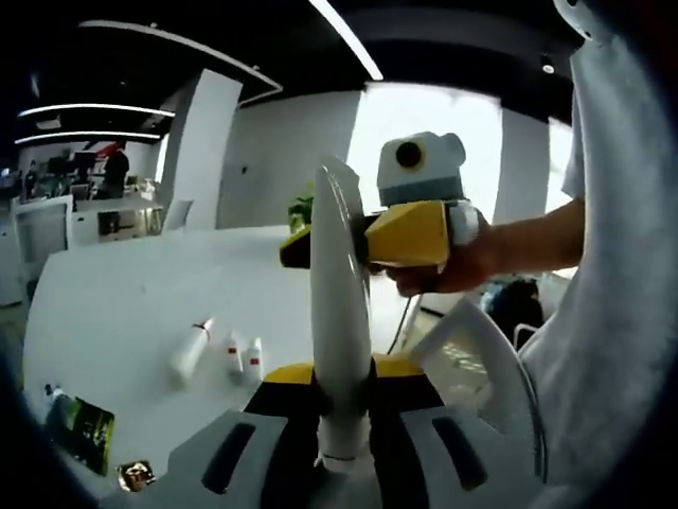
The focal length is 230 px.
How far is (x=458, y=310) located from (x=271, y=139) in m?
3.417

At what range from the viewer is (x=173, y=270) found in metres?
0.579

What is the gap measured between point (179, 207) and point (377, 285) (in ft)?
5.485

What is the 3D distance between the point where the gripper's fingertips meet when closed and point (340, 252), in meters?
0.064

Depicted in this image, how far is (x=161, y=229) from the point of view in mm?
1328

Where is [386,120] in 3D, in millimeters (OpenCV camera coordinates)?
(518, -1613, 2339)

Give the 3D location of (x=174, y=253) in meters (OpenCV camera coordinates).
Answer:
(-0.674, -0.001, 0.713)

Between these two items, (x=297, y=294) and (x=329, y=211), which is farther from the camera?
(x=297, y=294)

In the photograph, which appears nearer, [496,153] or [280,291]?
[280,291]

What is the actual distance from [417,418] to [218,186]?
3.311 metres

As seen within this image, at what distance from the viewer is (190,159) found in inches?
84.27

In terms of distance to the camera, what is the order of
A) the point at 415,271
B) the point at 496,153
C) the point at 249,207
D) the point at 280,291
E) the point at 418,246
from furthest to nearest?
the point at 249,207 → the point at 496,153 → the point at 280,291 → the point at 415,271 → the point at 418,246

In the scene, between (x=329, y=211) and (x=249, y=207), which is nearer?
(x=329, y=211)

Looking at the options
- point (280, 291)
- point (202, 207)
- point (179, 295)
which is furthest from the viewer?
point (202, 207)

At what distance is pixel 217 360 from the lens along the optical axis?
0.320 metres

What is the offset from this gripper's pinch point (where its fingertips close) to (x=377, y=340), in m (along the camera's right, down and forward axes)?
(0.082, 0.148, 0.362)

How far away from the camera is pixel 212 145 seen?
234.1cm

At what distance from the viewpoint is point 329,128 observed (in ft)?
8.491

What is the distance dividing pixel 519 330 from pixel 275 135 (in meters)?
3.567

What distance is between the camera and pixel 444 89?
1939 mm

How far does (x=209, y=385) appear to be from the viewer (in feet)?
0.853

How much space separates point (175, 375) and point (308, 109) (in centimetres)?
328.0

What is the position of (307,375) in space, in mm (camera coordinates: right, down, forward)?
(-15, 53, 87)

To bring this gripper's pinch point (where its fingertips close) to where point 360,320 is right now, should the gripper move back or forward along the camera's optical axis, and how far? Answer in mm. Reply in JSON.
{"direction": "back", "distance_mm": 37}

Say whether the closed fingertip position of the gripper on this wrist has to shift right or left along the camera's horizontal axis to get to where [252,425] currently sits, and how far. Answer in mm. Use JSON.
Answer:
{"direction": "left", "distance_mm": 25}

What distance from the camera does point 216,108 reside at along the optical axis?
2.143 meters

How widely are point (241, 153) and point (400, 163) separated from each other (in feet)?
12.476
